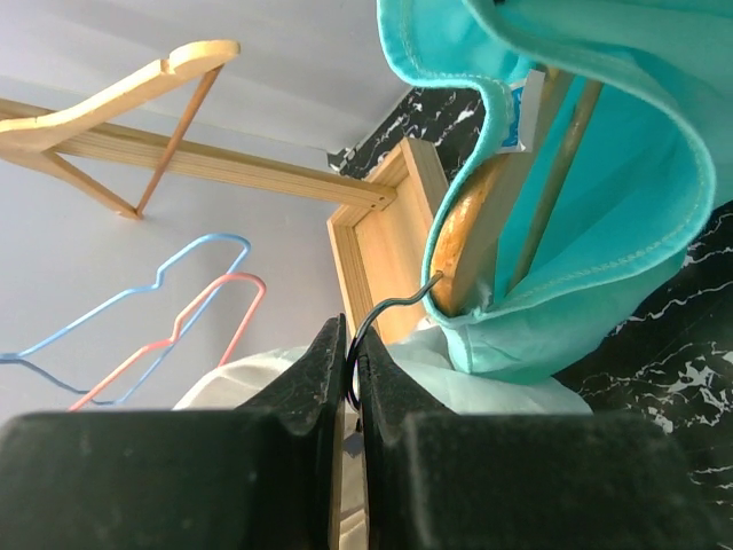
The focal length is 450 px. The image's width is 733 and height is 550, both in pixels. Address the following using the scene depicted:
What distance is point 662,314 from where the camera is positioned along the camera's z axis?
1.297 feet

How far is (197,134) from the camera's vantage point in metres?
0.749

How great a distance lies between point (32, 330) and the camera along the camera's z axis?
53.9cm

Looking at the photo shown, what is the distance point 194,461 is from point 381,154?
2.473 feet

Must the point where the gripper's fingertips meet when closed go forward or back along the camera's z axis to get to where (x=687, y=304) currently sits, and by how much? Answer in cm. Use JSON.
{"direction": "forward", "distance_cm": 23.1}

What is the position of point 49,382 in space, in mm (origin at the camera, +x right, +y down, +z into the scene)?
(-366, 124, 527)

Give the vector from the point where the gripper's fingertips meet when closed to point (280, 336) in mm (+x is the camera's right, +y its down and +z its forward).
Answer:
(-120, 72, 552)

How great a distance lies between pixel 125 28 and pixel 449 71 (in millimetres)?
570

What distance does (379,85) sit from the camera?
73.4 cm

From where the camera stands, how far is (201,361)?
62.5 cm

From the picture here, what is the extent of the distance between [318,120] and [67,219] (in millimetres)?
432

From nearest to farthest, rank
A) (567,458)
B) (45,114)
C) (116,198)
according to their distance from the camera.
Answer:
(567,458), (45,114), (116,198)

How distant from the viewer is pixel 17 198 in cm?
58.5

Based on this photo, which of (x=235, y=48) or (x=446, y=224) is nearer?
(x=446, y=224)

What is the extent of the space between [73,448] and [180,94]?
76.0cm

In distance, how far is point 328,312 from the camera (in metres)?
0.762

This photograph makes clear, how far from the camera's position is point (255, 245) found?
74.1cm

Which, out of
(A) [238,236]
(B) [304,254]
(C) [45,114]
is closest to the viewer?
(C) [45,114]

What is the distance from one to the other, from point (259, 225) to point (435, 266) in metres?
0.619

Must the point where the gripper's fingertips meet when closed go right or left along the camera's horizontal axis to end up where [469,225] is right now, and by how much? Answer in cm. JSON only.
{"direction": "right", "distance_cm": 4.3}

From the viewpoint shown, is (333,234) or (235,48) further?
(333,234)

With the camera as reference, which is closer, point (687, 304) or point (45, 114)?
point (687, 304)

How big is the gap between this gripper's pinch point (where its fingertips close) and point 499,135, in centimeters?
8.3

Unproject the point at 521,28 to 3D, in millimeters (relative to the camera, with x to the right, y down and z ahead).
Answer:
(52, -79, 140)

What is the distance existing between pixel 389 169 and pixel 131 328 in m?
0.422

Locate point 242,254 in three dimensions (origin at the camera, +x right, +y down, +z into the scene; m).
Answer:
(-0.182, -0.036, 0.706)

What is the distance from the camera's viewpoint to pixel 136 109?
70.3cm
